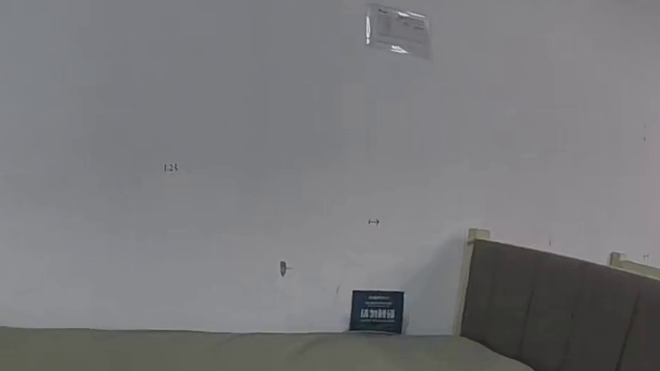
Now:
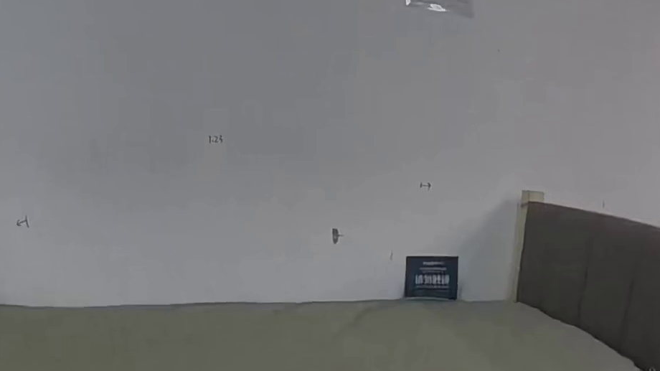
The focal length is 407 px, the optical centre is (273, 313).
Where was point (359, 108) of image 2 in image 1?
[315, 145]
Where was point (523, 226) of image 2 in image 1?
[468, 263]
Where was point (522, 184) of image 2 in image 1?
[469, 223]
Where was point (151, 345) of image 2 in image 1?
[100, 370]
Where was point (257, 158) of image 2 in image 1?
[212, 189]
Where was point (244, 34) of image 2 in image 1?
[208, 66]
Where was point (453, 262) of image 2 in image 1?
[398, 297]
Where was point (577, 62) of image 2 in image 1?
[530, 106]
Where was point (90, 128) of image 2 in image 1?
[51, 149]
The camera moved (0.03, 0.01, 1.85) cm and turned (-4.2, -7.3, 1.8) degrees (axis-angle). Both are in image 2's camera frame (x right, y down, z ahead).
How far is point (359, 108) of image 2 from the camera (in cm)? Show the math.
Same point in image 1: (315, 145)
Lens distortion: too large to triangulate
Depth ≈ 104.6 cm
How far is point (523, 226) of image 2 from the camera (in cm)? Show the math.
Same point in image 1: (468, 263)
Lens distortion: too large to triangulate
Depth ≈ 108.0 cm
